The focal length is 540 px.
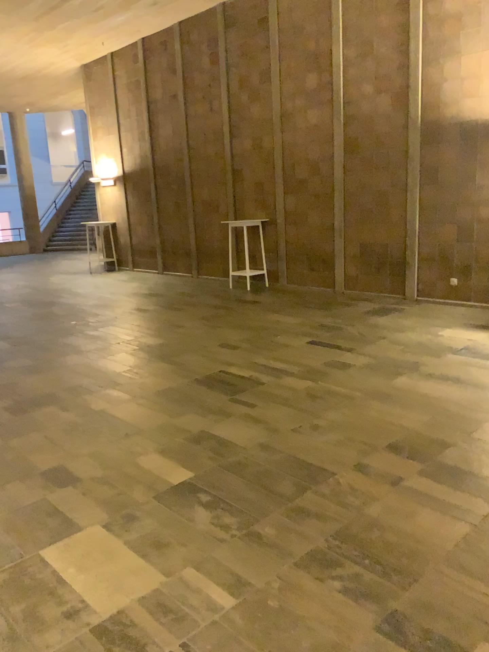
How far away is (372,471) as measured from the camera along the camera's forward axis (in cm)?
303

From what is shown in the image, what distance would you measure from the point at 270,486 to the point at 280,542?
497 mm

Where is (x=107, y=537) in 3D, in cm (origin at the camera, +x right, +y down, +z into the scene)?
(-64, 103, 254)

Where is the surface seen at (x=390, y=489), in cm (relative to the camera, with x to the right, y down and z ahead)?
(77, 89, 283)

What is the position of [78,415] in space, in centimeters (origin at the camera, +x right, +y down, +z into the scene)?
(-123, 72, 403)

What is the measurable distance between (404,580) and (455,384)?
2441mm

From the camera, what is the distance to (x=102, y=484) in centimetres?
303

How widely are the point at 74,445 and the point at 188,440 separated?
0.75 m

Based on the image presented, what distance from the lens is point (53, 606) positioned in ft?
6.97

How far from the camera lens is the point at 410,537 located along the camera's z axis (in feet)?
7.97

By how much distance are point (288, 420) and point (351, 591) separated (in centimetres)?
171

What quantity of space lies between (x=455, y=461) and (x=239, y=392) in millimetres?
1806

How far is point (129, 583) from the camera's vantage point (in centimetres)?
222

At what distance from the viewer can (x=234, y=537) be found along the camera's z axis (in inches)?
98.1

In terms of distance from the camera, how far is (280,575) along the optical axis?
2229 mm

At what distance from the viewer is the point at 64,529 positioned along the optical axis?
262 cm

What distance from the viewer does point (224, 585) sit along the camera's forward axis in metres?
2.18
